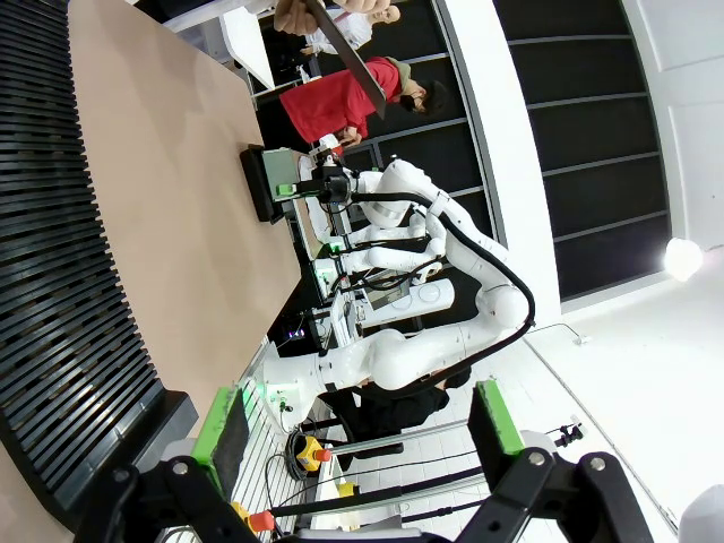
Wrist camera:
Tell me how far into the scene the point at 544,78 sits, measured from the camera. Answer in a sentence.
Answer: Measured from the camera, the point at 544,78 is 4.40 m away.
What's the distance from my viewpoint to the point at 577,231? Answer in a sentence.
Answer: The depth at the point at 577,231 is 5.02 m.
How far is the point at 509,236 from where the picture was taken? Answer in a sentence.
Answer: The point at 509,236 sits 4.85 m from the camera.
